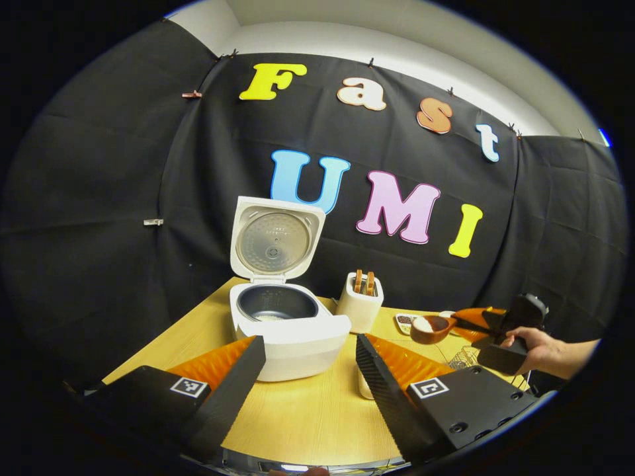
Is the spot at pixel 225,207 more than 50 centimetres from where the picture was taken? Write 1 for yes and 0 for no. 1
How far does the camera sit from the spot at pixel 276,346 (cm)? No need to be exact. 32
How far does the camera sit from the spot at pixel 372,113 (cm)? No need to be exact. 81
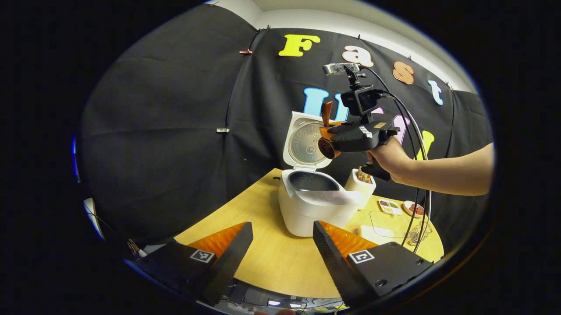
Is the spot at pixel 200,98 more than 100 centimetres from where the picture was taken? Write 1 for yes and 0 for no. 0
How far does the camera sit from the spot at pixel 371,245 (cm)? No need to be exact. 7
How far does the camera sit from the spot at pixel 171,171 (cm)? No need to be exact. 60
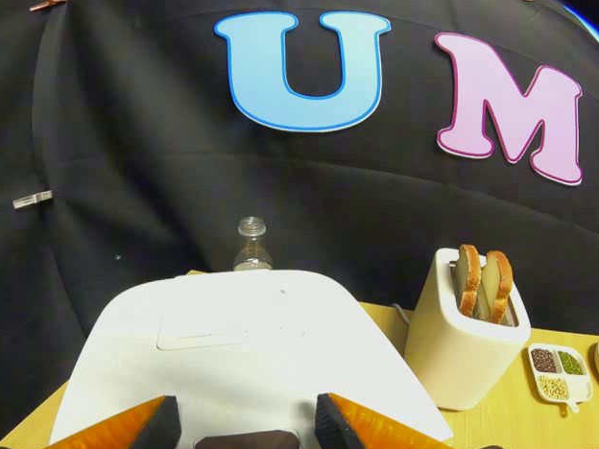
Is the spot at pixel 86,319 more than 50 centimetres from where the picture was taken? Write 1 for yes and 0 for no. 1
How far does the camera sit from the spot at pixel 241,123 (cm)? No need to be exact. 56
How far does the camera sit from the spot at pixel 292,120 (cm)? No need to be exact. 54
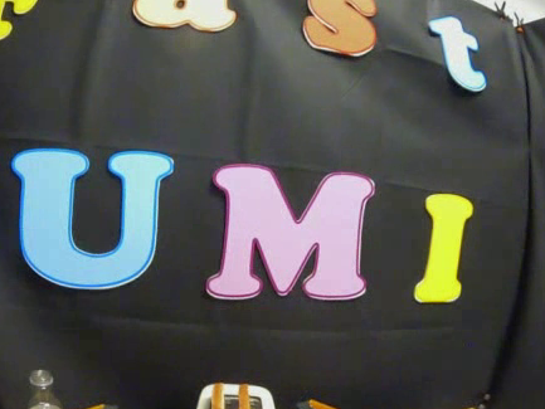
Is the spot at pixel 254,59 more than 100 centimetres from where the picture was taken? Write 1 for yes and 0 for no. 0
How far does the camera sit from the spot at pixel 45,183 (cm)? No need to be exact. 72
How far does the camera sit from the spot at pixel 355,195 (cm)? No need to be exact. 87
